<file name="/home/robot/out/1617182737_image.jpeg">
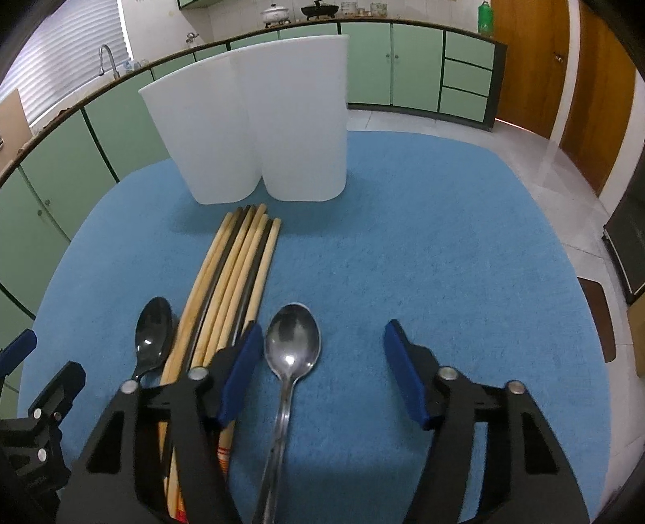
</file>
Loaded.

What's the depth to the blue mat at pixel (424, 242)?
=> Estimated at 6.1 inches.
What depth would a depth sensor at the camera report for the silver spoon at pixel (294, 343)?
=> About 4.4 inches from the camera.
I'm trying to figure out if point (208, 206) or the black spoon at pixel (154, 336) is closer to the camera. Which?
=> The black spoon at pixel (154, 336) is in front.
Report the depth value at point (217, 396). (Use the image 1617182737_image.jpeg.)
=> Looks like 2.6 inches.
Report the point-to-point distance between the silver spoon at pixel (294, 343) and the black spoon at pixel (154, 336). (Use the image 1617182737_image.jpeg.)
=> About 3.3 inches, straight-line.
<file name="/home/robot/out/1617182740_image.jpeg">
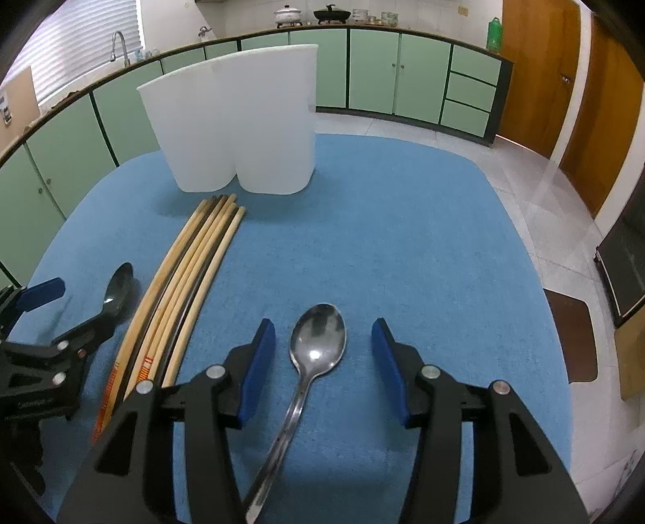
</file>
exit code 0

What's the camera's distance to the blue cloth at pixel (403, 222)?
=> I'd estimate 7.1 inches.
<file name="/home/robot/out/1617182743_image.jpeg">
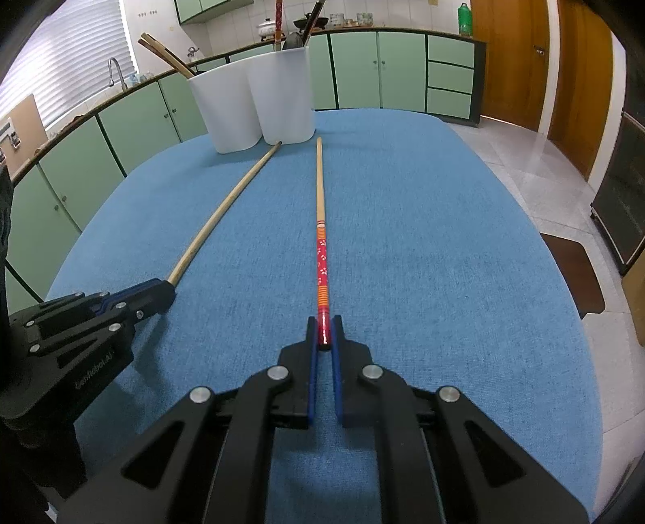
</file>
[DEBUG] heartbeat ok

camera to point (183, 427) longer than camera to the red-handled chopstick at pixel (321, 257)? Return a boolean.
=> False
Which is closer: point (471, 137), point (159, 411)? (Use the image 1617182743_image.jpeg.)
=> Point (159, 411), by the look of it.
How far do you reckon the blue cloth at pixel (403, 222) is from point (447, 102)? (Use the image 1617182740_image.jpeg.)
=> ~71.7 inches
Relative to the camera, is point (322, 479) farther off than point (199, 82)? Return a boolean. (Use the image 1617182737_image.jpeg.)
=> False
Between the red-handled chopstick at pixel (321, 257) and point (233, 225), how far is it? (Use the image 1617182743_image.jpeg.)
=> I'd say 3.4 inches.
